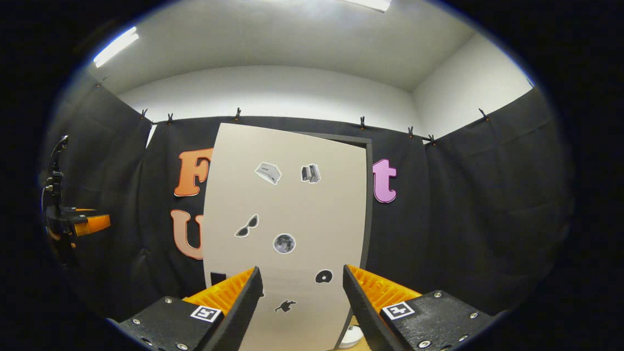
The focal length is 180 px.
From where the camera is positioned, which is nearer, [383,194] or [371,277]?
[371,277]

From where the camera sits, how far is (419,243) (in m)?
0.884

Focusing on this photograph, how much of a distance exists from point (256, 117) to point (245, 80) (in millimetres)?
859

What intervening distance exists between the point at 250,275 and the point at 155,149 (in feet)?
3.655

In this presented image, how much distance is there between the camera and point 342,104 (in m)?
1.435

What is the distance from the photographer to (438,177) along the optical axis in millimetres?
959

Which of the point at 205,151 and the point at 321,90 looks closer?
the point at 205,151

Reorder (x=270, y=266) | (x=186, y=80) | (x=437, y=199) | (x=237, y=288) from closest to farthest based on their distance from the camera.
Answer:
(x=237, y=288) < (x=270, y=266) < (x=437, y=199) < (x=186, y=80)

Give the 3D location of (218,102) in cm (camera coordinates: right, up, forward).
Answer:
(-76.1, 71.1, 122.0)

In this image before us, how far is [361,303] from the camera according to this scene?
0.084 meters

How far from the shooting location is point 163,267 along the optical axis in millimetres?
558

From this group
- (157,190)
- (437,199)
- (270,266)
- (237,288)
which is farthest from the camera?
(437,199)

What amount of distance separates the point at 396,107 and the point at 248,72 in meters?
1.484

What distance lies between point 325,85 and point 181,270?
1942 mm

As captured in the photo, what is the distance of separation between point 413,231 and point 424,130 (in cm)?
129.4

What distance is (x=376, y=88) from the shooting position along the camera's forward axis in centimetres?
157.6

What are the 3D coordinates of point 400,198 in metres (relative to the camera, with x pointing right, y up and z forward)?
(0.543, -0.146, 0.974)

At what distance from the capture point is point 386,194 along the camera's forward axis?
38.47 inches

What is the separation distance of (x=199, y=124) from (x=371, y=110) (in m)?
1.391

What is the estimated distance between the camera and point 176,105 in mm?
1138

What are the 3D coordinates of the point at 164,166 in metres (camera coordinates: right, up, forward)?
(-0.834, 0.081, 0.752)

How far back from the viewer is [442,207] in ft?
2.831
